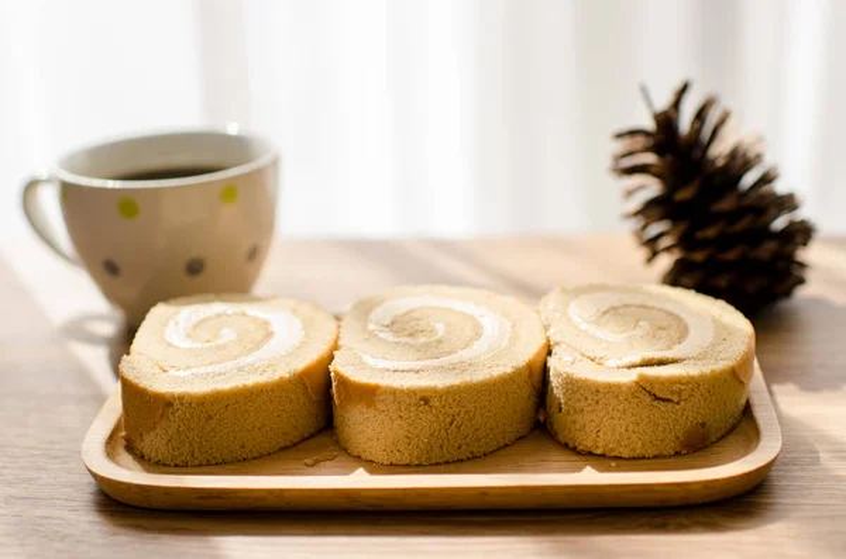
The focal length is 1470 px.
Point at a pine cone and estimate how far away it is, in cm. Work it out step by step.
Location: (712, 206)
Opposite edges: (645, 90), (780, 296)
Apparent span = √((780 - 645)² + (296 - 90)²) = 246 px
Actual span ≈ 11.1 cm
Depth = focal length · actual span / apparent span = 1470 · 11.1 / 246 = 66.3 cm
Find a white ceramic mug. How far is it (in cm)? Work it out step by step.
Location: (164, 216)
Opposite edges: (31, 224), (274, 207)
Apparent span = √((274 - 31)² + (224 - 207)²) = 244 px
Actual span ≈ 10.7 cm
Depth = focal length · actual span / apparent span = 1470 · 10.7 / 244 = 64.5 cm
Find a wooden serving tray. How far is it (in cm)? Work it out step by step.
Location: (443, 482)
Opposite edges: (93, 476), (770, 465)
Apparent span = √((770 - 93)² + (476 - 465)²) = 677 px
Actual span ≈ 23.8 cm
Depth = focal length · actual span / apparent span = 1470 · 23.8 / 677 = 51.7 cm
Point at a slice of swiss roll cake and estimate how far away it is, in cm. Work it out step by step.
Location: (436, 373)
Opposite edges: (334, 399), (546, 348)
Apparent span = √((546 - 334)² + (399 - 348)²) = 218 px
Actual span ≈ 8.1 cm
Depth = focal length · actual span / apparent span = 1470 · 8.1 / 218 = 54.6 cm
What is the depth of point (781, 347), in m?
0.64
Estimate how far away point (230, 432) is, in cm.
54.3
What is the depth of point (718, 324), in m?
0.57
